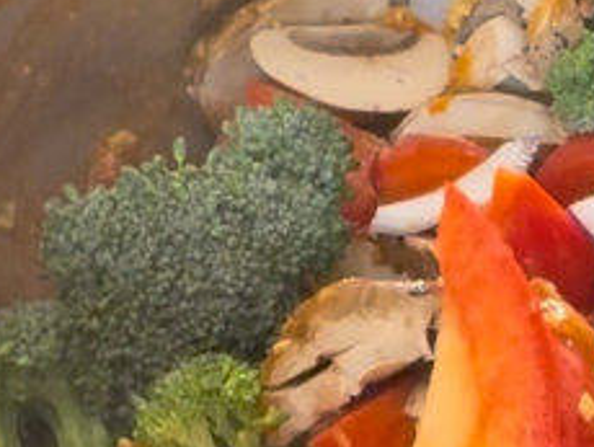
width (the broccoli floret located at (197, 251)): 4.0 cm
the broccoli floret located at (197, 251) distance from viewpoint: 44.0 cm
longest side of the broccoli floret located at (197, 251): 6.3 cm
